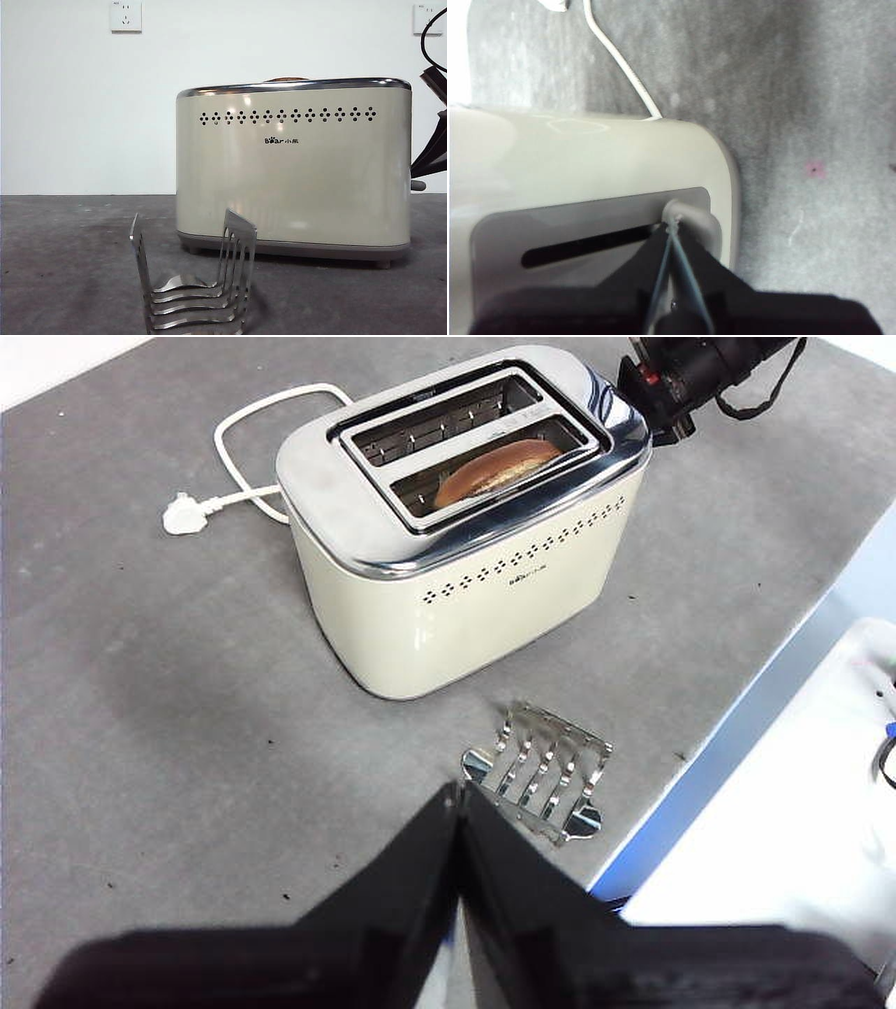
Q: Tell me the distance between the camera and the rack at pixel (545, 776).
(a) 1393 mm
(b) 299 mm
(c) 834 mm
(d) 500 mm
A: d
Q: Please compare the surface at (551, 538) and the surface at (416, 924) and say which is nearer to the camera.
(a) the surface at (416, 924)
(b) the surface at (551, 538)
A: a
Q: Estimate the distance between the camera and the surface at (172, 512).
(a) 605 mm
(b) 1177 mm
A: a
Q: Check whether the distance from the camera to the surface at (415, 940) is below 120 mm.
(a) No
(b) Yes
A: b
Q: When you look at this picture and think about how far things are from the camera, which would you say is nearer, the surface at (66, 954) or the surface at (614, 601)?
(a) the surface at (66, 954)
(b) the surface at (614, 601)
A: a
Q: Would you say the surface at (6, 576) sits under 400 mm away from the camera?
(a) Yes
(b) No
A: b
